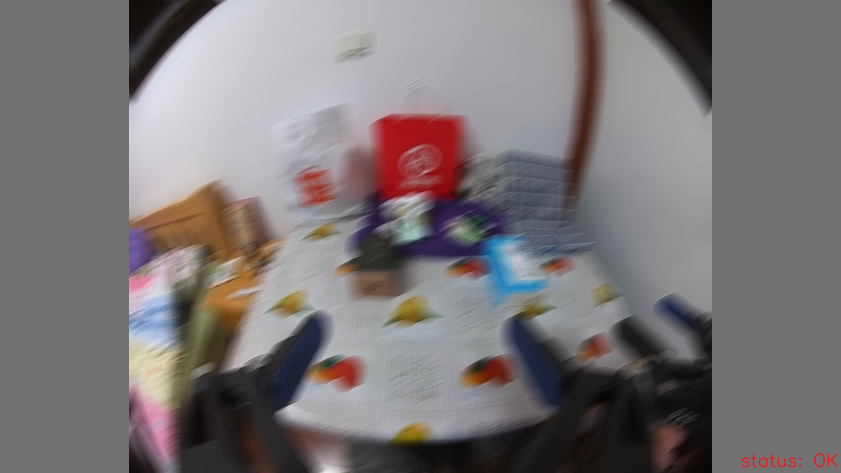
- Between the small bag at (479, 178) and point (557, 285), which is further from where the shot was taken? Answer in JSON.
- {"estimate": "small bag at (479, 178)"}
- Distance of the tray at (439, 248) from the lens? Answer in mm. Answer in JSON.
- {"estimate_mm": 501}
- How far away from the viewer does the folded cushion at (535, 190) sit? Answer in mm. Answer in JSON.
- {"estimate_mm": 585}
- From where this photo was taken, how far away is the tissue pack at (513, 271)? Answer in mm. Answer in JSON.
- {"estimate_mm": 408}
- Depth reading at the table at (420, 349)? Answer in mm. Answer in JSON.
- {"estimate_mm": 349}
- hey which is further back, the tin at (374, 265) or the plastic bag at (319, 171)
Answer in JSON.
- {"estimate": "plastic bag"}
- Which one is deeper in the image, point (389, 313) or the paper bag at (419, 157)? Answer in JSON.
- {"estimate": "paper bag at (419, 157)"}
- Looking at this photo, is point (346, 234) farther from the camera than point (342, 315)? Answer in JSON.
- {"estimate": true}
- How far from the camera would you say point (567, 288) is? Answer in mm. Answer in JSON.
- {"estimate_mm": 449}
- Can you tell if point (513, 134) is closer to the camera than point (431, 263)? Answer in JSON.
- {"estimate": false}
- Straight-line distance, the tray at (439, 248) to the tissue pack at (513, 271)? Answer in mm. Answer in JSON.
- {"estimate_mm": 174}
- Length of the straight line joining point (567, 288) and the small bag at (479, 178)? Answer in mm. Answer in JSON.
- {"estimate_mm": 401}
